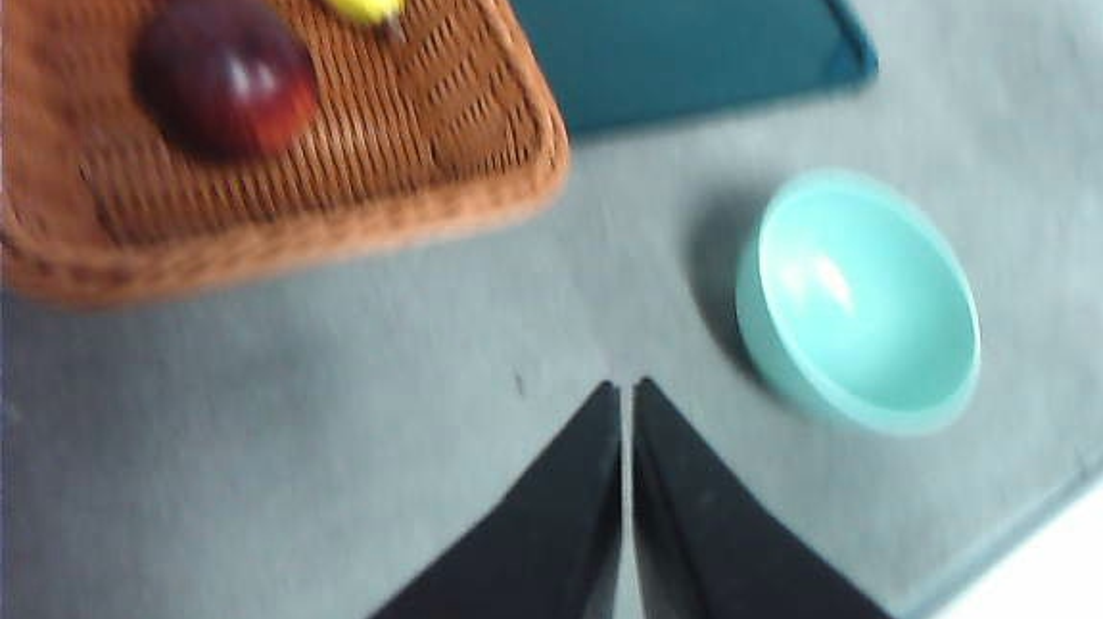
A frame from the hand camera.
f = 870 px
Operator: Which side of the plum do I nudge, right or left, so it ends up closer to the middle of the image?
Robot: left
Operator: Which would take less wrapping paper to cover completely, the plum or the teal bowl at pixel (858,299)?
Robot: the plum
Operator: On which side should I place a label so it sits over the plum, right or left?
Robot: left
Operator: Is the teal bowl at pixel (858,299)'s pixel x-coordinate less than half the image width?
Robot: no
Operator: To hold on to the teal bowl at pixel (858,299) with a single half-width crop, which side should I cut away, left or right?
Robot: left
